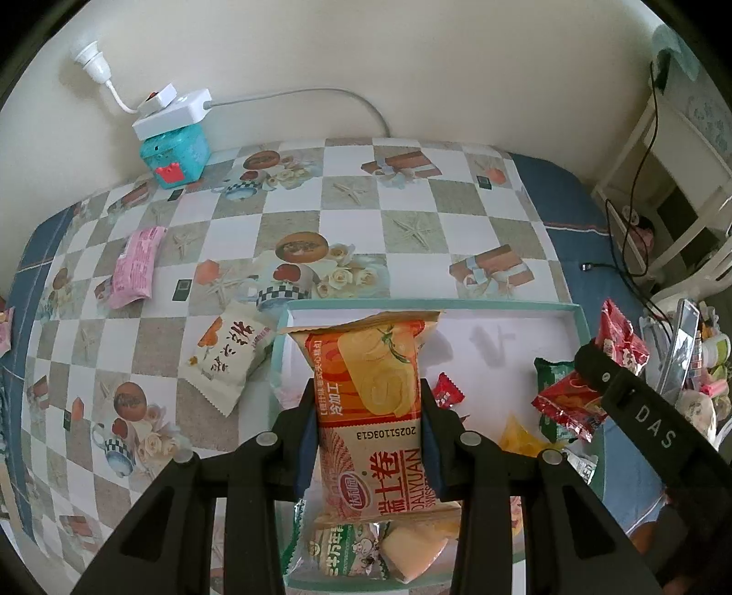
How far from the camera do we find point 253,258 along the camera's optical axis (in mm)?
261

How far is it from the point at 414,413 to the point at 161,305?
10.74 inches

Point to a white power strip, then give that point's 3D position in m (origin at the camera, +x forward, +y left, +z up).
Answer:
(171, 112), at (0.205, 0.228, 0.237)

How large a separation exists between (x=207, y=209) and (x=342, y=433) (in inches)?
12.54

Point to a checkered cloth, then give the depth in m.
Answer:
(411, 229), 0.283 m

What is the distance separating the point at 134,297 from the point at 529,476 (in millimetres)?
327

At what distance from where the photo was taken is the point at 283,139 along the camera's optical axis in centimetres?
34.1

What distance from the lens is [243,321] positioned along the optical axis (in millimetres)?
215

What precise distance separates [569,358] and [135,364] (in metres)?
0.443

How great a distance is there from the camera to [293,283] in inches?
9.89

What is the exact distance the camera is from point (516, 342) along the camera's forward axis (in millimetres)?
237

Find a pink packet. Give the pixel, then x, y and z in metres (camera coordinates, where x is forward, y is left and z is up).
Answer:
(137, 265), at (0.218, 0.235, 0.051)

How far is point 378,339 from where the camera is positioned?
9.9 cm

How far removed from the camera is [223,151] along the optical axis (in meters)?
0.336

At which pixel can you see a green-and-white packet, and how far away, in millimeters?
[342,546], 143 millimeters

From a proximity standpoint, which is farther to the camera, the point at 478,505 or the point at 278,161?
the point at 278,161

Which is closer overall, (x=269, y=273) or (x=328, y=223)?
(x=269, y=273)

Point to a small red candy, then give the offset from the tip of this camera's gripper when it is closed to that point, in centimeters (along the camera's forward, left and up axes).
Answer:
(448,389), offset (8.0, -6.6, -2.5)

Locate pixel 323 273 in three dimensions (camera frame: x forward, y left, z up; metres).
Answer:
(0.257, 0.039, 0.038)

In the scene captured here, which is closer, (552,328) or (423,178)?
(552,328)

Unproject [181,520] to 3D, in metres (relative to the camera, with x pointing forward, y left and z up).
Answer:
(0.042, 0.043, -0.048)

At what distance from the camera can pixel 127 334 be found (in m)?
0.220

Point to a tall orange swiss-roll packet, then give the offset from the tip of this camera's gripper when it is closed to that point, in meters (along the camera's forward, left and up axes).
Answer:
(370,412), offset (-0.038, -0.002, 0.001)
